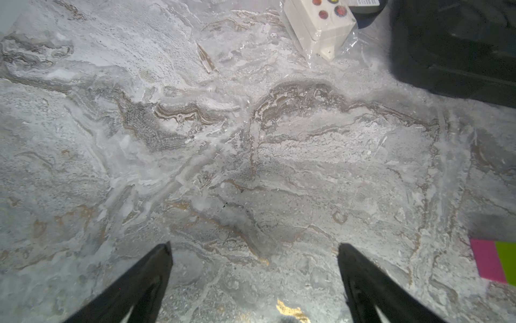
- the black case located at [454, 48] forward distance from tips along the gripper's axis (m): 0.134
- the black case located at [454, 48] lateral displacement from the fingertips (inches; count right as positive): 7.6
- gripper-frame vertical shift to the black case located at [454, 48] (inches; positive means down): -3.7
